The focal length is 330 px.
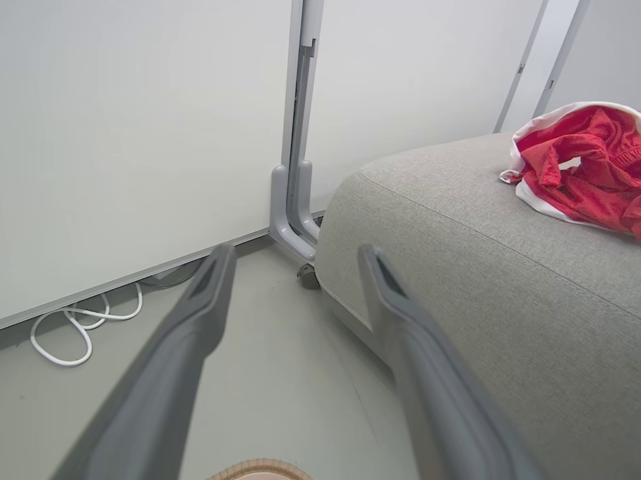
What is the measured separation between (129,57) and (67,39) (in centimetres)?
7.7

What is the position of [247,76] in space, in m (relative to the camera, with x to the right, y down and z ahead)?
(-0.134, -0.302, 0.580)

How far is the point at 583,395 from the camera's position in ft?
1.007

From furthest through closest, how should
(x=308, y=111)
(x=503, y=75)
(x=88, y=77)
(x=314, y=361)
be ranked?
(x=503, y=75) > (x=308, y=111) > (x=314, y=361) > (x=88, y=77)

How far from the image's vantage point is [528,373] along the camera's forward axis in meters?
0.342

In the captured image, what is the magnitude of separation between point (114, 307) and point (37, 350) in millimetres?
140

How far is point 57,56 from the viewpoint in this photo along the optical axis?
0.389 meters

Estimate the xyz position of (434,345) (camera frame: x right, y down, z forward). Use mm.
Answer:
(22, 21, 65)

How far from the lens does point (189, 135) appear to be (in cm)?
56.1

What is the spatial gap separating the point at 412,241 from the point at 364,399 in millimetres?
297

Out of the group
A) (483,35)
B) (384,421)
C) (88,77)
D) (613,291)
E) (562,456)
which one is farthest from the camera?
(483,35)

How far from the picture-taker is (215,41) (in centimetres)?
51.2

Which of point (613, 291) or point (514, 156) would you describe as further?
point (514, 156)

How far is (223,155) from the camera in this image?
62.6 centimetres

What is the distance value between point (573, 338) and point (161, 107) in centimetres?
61.5

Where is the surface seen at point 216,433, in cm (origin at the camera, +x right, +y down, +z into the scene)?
(-15.4, 28.7, 47.6)

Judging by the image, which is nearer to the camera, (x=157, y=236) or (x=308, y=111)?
(x=157, y=236)

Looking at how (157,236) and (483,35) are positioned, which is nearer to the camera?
(157,236)

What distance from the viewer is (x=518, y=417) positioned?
36.2cm

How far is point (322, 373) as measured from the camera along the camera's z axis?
58.2cm

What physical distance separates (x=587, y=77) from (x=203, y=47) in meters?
1.261

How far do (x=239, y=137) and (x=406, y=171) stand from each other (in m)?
0.338

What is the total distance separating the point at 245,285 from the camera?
2.431 ft
